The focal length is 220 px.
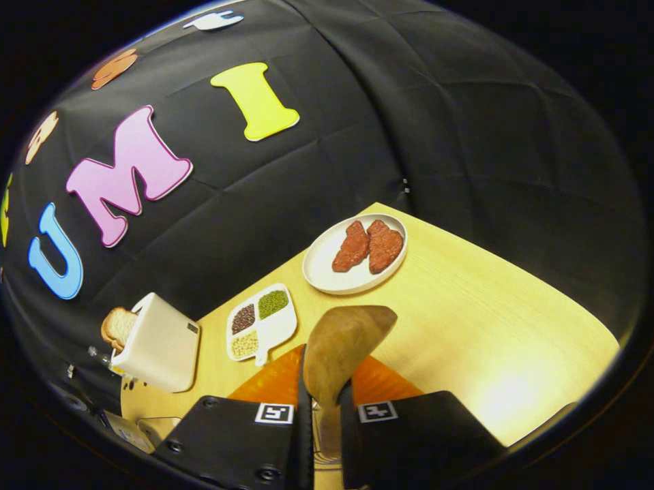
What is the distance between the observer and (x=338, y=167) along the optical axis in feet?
2.063

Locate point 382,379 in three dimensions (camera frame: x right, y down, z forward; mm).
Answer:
(29, 77, 88)

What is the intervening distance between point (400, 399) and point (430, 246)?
0.299 m

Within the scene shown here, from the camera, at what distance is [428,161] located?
0.629 m

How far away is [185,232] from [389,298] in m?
0.522

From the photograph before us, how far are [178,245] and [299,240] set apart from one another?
35.6cm

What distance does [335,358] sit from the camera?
93mm

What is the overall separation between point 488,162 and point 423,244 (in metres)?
0.429

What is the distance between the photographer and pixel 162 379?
0.244m

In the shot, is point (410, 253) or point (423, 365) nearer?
point (423, 365)

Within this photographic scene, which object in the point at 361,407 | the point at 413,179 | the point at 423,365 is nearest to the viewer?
the point at 361,407

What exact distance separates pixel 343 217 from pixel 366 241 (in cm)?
30.5

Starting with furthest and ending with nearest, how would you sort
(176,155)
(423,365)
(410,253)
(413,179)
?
(413,179)
(176,155)
(410,253)
(423,365)

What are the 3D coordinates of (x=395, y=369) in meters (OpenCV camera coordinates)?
(0.079, 0.158, 0.200)

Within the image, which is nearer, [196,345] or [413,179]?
[196,345]

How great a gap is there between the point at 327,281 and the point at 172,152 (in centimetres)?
52.4

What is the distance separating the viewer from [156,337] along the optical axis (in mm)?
293

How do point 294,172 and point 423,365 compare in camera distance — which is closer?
point 423,365

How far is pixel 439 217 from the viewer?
760mm

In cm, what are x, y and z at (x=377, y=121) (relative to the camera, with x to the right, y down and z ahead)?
(17.5, -48.2, 62.8)

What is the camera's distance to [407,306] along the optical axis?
265mm

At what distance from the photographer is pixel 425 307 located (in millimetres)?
249

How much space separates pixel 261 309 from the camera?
0.392 metres
